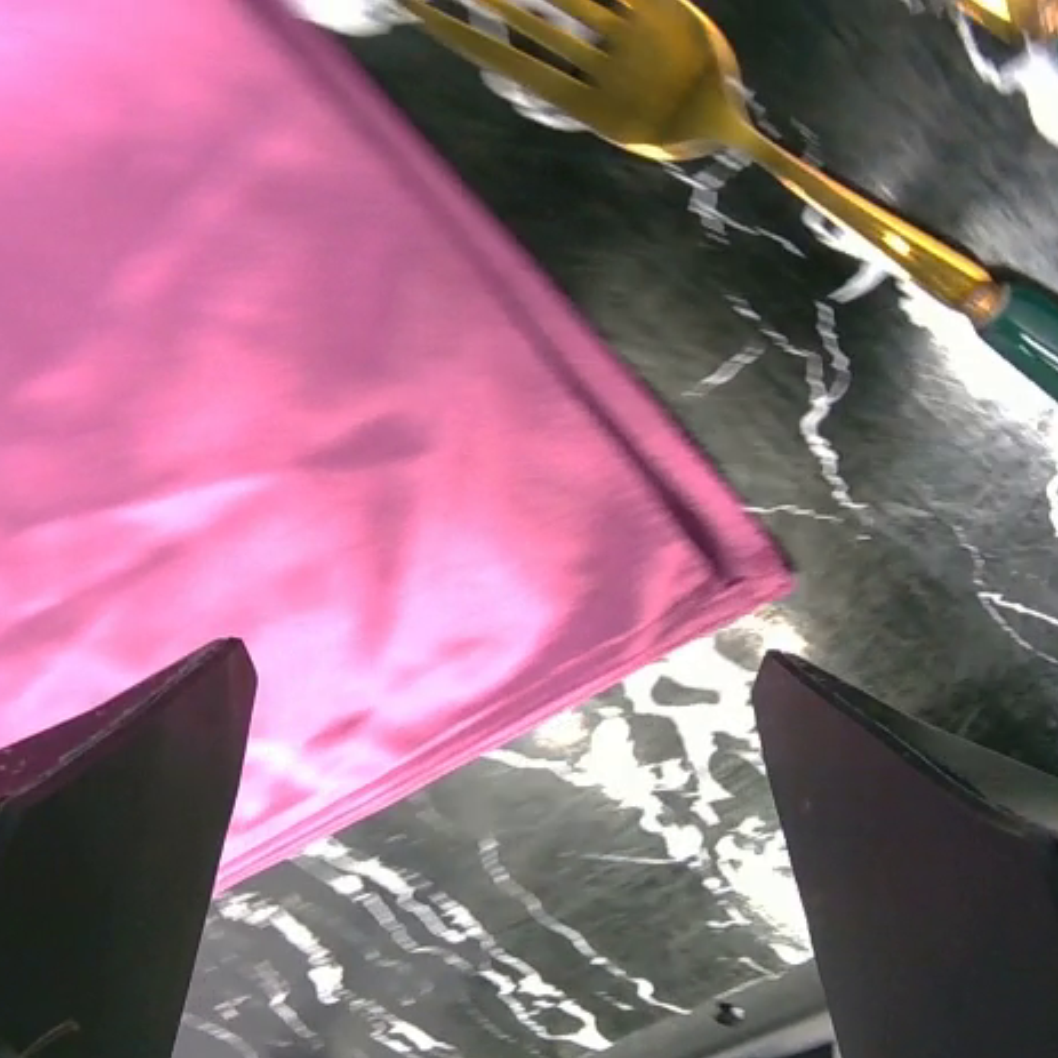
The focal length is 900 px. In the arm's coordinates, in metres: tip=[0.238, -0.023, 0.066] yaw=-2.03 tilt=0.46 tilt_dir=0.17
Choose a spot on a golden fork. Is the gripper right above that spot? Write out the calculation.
Golden fork: at (638, 67)
Going straight down, the gripper lands at: (572, 524)
Offset right in the picture ≈ 0.011 m
Offset up in the picture ≈ 0.089 m
Picture right, in the arm's axes = (cos(yaw), sin(yaw)) = (cos(-2.03), sin(-2.03)) = (-0.443, -0.896)
Picture up, in the arm's axes = (-sin(yaw), cos(yaw)) = (0.896, -0.443)
Move = offset right × picture right + offset up × picture up = 0.011 × (-0.443, -0.896) + 0.089 × (0.896, -0.443) = (0.075, -0.049) m
Target = tip + move = (0.238, -0.023) + (0.075, -0.049) = (0.313, -0.072) m
Distance to move = √(0.075² + (-0.049)²) = 0.090 m
Lined up (within 0.02 m)? 0.090 ≥ 0.02, so no
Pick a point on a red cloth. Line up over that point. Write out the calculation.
Red cloth: at (161, 362)
Going straight down, the gripper lands at: (572, 524)
Offset right in the picture ≈ -0.096 m
Offset up in the picture ≈ 0.031 m
Picture right, in the arm's axes = (cos(yaw), sin(yaw)) = (cos(-2.03), sin(-2.03)) = (-0.443, -0.896)
Picture up, in the arm's axes = (-sin(yaw), cos(yaw)) = (0.896, -0.443)
Move = offset right × picture right + offset up × picture up = -0.096 × (-0.443, -0.896) + 0.031 × (0.896, -0.443) = (0.070, 0.072) m
Target = tip + move = (0.238, -0.023) + (0.070, 0.072) = (0.308, 0.049) m
Distance to move = √(0.070² + 0.072²) = 0.100 m
Lined up to begin with (within 0.02 m)? 0.100 ≥ 0.02, so no
